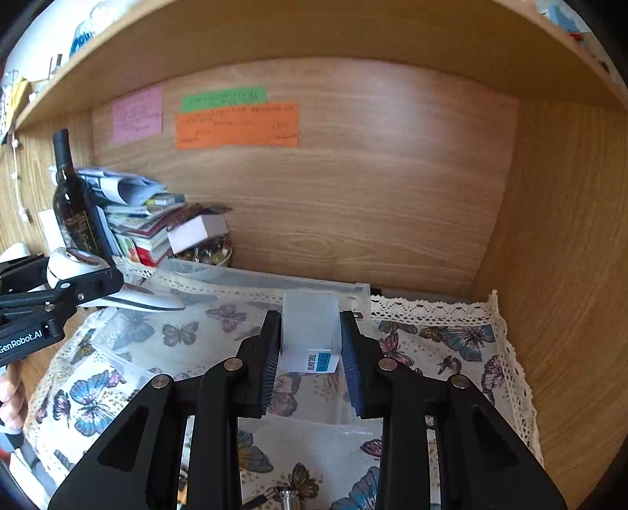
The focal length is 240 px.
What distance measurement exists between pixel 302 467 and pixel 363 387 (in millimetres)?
162

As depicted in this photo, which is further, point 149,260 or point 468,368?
point 149,260

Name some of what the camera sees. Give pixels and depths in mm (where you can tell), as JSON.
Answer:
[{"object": "white travel adapter", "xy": [310, 334], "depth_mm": 108}, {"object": "silver tube", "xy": [283, 496]}, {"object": "butterfly cloth", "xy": [463, 345], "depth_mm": 258}]

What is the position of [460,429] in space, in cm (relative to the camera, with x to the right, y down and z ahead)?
(4.1, 4.5, 4.4)

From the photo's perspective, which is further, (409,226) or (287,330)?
(409,226)

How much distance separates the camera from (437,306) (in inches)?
11.87

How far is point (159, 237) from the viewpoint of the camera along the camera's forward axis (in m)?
0.31

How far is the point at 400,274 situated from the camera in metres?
0.38

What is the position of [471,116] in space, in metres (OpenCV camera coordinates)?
(0.217, -0.192, 0.226)

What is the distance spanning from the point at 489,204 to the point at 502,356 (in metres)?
0.22

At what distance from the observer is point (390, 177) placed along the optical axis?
30.3cm

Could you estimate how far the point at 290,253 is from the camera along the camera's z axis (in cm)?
39.3

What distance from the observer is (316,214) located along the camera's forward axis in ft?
1.16

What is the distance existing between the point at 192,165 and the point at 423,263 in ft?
1.33

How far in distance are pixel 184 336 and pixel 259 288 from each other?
12.1 cm

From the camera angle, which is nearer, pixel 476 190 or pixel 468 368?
pixel 468 368

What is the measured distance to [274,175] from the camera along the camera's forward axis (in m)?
0.33

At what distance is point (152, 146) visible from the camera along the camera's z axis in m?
0.33
